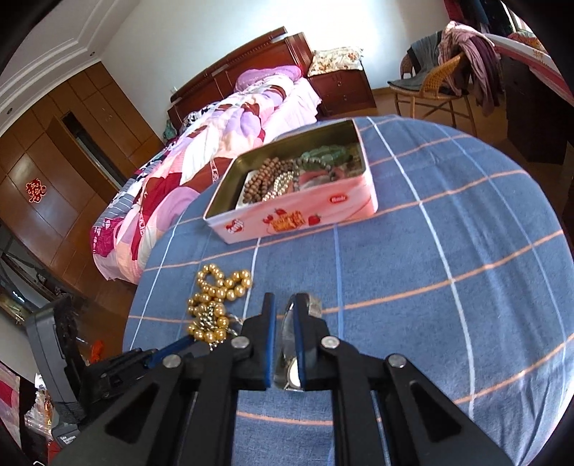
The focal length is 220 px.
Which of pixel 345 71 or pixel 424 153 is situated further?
pixel 345 71

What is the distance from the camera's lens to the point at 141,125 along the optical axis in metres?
2.636

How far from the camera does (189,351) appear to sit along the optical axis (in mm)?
168

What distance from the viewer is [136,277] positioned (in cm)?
80.4

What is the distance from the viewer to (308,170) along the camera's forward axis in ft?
0.880

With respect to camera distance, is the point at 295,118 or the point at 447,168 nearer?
the point at 447,168

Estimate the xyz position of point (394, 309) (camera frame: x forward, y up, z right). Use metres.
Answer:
(0.140, -0.048, 0.083)

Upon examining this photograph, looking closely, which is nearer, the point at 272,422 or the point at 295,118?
the point at 272,422

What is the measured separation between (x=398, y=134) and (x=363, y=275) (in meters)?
0.221

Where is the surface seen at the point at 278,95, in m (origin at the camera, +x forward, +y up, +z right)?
(1.209, 0.980, -0.012)

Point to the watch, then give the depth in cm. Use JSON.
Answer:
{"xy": [290, 358], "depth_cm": 13.6}

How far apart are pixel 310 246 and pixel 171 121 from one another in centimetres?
321.6

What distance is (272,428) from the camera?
0.393ft

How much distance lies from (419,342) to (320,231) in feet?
0.468

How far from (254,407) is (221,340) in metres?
0.067

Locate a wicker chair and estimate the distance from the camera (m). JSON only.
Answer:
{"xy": [434, 89], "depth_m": 0.617}

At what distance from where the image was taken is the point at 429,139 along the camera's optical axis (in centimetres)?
21.4

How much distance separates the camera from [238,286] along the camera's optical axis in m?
0.216

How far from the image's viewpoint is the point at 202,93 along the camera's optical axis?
2.066 metres
